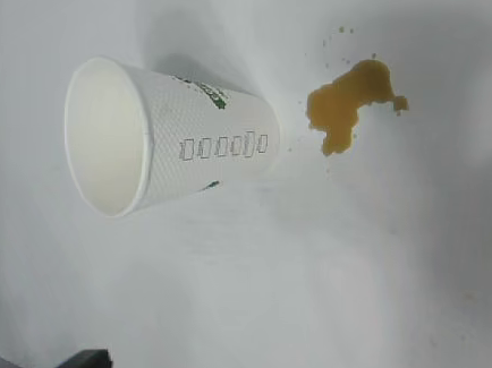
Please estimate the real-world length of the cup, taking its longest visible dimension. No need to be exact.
Around 0.12 metres.
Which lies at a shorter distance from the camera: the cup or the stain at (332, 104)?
The cup.
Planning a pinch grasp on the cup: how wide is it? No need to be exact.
Around 0.07 metres.
